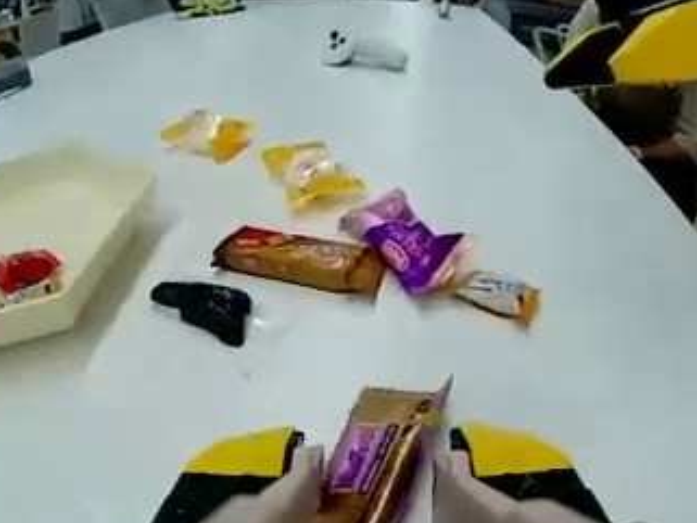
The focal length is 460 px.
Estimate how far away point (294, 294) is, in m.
0.22
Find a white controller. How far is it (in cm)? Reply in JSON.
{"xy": [339, 53], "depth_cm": 62.5}
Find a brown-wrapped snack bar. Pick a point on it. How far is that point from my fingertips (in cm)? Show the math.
Where the fingertips would meet: pixel (357, 392), depth ≈ 12.4 cm
Brown-wrapped snack bar: pixel (315, 263), depth ≈ 22.2 cm
Ahead = object depth - fingertip depth = 22.2 - 12.4 = 9.8 cm
Right of the fingertips ≈ -2.2 cm
Down from the fingertips ≈ -2.7 cm
Distance = √(ahead² + right² + down²) = √(9.8² + (-2.2)² + (-2.7)²) = 10.4 cm
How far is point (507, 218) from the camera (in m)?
0.29
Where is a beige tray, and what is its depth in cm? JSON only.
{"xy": [70, 200], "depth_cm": 28.0}
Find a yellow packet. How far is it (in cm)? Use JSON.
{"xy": [205, 133], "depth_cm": 35.7}
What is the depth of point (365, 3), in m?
1.52
